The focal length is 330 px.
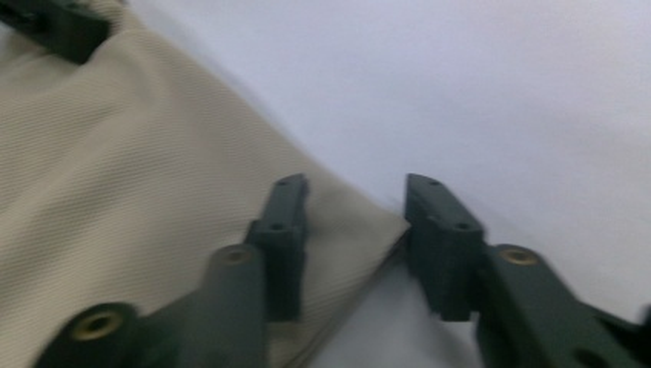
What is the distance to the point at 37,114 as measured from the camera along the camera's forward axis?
0.418 ft

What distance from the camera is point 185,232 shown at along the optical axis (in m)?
0.10

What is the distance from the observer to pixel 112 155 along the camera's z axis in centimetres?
10.5

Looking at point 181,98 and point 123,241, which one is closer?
point 123,241

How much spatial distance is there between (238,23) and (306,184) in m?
0.12

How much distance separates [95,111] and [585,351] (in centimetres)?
15.8

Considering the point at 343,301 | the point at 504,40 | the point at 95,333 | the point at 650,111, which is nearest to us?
the point at 95,333

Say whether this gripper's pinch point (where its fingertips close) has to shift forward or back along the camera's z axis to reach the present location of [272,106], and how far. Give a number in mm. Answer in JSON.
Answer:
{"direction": "forward", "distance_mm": 23}

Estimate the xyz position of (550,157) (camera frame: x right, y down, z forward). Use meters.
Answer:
(0.078, -0.009, 0.114)

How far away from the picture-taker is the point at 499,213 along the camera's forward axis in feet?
0.35

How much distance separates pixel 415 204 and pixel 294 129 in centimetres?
5.7

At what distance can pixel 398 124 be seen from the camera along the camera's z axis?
0.13m

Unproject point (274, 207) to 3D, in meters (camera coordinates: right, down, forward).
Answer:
(-0.012, 0.006, 0.080)

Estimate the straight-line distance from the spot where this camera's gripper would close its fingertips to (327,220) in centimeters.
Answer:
2.0

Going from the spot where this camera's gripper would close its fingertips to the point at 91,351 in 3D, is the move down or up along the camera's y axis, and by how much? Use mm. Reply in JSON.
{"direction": "down", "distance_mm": 19}

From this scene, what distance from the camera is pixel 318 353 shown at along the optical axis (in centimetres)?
8.0

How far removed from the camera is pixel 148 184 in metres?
0.10

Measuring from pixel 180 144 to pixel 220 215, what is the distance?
32mm

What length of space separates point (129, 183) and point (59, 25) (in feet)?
0.31

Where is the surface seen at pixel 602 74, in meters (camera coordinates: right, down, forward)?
(0.108, -0.043, 0.129)

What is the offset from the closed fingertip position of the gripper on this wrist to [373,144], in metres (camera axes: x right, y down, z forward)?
(0.010, -0.021, 0.013)

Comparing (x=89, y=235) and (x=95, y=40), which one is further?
(x=95, y=40)

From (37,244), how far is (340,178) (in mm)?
89

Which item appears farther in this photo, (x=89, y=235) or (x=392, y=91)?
(x=392, y=91)

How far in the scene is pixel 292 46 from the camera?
15.8cm

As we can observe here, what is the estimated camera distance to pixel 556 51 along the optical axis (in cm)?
13.8

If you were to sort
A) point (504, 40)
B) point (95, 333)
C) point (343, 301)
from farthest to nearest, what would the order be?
point (504, 40), point (343, 301), point (95, 333)
